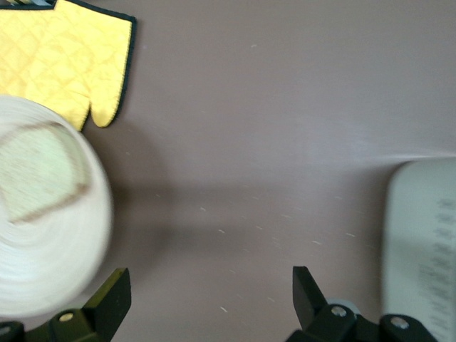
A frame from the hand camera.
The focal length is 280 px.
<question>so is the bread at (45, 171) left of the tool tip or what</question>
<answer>Yep.</answer>
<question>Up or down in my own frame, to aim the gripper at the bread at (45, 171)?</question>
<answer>Up.</answer>
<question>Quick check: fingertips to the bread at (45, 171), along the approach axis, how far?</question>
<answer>Around 276 millimeters.</answer>
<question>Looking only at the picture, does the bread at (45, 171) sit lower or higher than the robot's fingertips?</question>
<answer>Higher.</answer>
